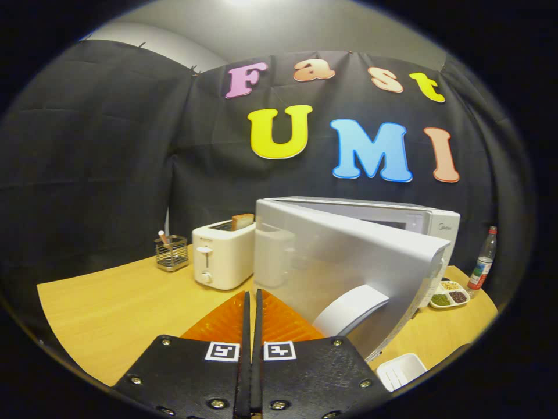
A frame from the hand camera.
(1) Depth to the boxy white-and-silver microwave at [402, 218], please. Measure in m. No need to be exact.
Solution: 0.26 m
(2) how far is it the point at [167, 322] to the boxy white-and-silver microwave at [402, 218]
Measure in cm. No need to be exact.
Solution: 44 cm
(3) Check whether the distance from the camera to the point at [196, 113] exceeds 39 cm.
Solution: yes
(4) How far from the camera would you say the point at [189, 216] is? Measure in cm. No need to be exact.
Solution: 88 cm
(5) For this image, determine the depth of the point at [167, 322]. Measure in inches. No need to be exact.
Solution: 9 in
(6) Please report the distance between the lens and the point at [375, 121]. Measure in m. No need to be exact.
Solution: 0.68 m
